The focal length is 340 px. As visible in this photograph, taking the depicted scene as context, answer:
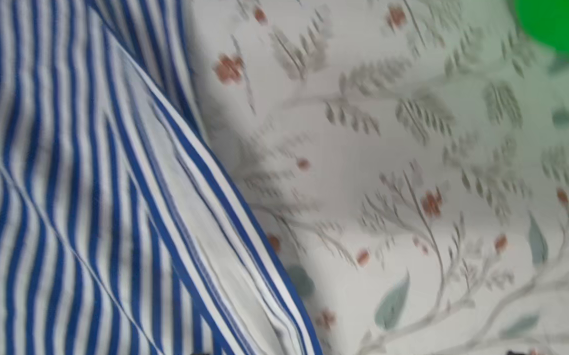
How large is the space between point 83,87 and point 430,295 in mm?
226

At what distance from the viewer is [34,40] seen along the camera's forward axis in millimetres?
226

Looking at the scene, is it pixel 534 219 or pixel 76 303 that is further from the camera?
pixel 76 303

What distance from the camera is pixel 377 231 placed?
18.9 cm

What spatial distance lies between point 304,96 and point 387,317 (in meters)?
0.131

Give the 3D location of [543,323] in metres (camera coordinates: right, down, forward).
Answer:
(0.153, 0.082, 0.169)

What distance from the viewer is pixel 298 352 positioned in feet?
0.608

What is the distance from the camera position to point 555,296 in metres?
0.170

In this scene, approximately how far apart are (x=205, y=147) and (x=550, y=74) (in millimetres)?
221

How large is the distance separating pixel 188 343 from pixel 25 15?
0.196 m

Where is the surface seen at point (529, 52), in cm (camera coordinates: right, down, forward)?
(16.0, -7.7, 19.1)

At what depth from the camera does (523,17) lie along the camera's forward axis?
18.3 cm

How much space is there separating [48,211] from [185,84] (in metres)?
0.095

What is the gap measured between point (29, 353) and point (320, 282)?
0.488 feet

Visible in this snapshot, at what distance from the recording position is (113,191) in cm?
20.9

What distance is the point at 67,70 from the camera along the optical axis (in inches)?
8.74

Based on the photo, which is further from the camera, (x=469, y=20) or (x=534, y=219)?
(x=469, y=20)

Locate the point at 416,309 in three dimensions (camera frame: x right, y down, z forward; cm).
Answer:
(7.6, 7.1, 18.0)

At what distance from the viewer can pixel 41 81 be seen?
0.730ft

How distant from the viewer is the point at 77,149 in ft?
0.705
